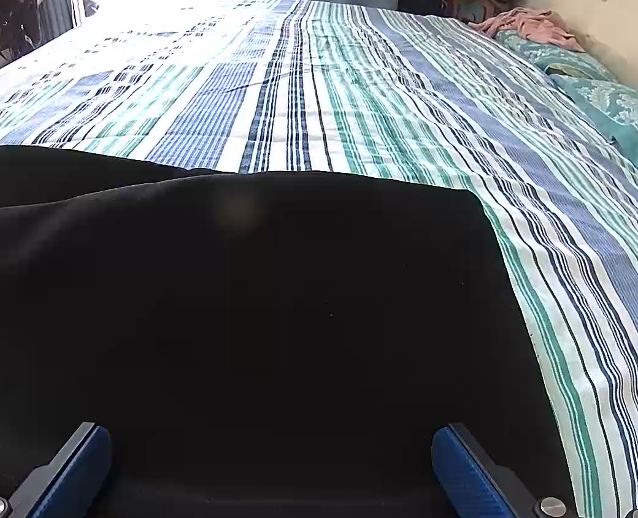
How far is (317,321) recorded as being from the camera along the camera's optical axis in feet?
0.423

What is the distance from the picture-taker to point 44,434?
0.293 feet

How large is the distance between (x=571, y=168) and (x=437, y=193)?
1.083ft

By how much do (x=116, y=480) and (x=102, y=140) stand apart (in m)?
0.276

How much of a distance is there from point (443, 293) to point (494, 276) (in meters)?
0.032

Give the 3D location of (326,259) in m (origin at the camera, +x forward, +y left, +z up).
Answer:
(0.144, -0.003, 0.000)

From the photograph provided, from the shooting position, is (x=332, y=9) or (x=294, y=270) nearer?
(x=294, y=270)

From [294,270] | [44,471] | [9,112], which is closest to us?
[44,471]

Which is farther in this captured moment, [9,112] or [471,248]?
[9,112]

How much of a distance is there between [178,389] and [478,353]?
108 millimetres

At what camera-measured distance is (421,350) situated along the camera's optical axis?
12.8 centimetres

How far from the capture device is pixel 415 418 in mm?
112

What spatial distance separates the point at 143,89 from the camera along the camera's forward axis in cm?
37.7

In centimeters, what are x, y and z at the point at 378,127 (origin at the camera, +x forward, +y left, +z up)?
(33.4, -5.7, 12.3)

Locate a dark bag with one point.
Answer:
[0,1]

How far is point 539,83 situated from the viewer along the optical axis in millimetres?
726

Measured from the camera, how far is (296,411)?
109 millimetres

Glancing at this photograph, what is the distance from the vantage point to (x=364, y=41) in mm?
719

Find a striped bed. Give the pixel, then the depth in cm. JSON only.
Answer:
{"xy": [356, 81], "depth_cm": 46.4}
